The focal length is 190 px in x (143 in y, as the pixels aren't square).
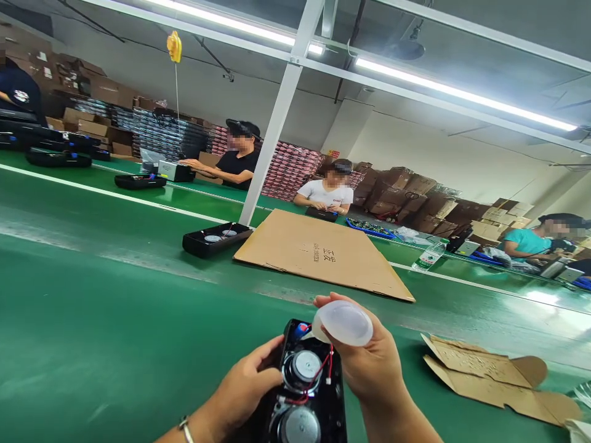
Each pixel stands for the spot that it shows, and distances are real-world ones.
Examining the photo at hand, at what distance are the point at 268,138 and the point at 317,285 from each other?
66.5cm

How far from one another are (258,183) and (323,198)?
869 millimetres

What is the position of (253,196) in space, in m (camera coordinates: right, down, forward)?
(-0.167, -0.135, 0.779)

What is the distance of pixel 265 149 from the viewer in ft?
2.265

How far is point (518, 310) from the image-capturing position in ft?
2.672

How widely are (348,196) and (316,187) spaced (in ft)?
0.946

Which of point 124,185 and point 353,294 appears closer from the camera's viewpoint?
point 353,294

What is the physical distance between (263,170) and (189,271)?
50.0 cm

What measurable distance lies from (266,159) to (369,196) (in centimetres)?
505.8

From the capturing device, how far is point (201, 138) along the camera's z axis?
11.984ft

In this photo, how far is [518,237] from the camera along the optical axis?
1968 millimetres

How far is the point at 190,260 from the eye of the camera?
1.862 ft

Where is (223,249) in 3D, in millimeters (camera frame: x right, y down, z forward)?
(-230, 118, 628)

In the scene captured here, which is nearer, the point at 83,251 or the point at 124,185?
the point at 83,251

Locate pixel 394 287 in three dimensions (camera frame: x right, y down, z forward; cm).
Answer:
(35.4, 31.1, 67.9)

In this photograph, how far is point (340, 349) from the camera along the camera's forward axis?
0.197 metres

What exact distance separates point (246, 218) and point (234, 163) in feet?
3.127

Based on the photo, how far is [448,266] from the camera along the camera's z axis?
57.53 inches

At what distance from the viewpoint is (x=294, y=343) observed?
34.8 cm

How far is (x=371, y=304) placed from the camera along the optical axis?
58.5 centimetres
